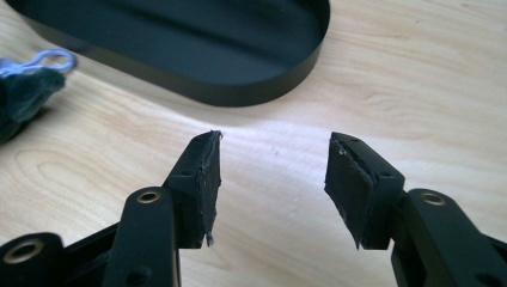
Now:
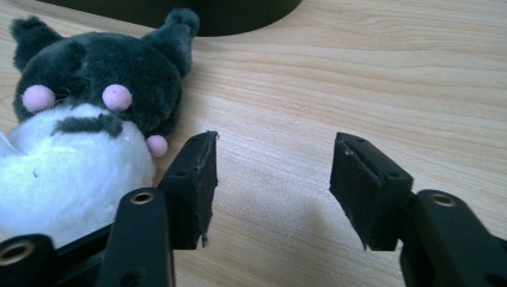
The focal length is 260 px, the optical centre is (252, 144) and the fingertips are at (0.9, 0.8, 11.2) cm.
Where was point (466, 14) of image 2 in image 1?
[465, 99]
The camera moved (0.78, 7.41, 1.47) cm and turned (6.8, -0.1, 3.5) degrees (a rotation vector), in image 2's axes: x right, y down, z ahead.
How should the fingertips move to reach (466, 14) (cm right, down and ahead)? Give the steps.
Match in image 1: (465, 99)
Lens distortion: small
With the camera's turn undone = (465, 99) rotated by (-6.8, 0.1, -3.5) degrees = (460, 118)
Shift in y = 118 - 14 = 104 px
Pixels from centre = 118 - 144 = -26 px
Depth = (focal length * move down - pixels from centre * move ahead) / shift = (260 * 7.41 - (-26) * 1.47) / 104 = (1926.6 - (-38.22)) / 104 = 1964.82 / 104 = 18.9 cm
Right of the camera: about 15.7 cm
Down from the camera: about -9.5 cm
From the fingertips = (right, down, depth) - fingertips = (15.7, -9.5, 18.9) - (0.9, 0.8, 11.2) = (14.8, -10.3, 7.7) cm
Is that point where the fingertips would close? no
